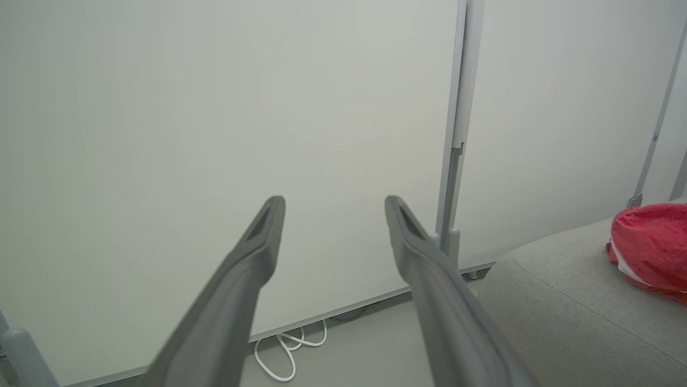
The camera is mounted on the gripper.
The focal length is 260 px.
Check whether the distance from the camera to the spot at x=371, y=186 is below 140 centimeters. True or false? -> true
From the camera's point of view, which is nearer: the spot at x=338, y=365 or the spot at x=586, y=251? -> the spot at x=586, y=251
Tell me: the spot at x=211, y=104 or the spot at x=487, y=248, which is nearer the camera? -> the spot at x=211, y=104
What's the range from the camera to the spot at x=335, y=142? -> 58 centimeters
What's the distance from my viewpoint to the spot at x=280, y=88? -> 51 centimeters
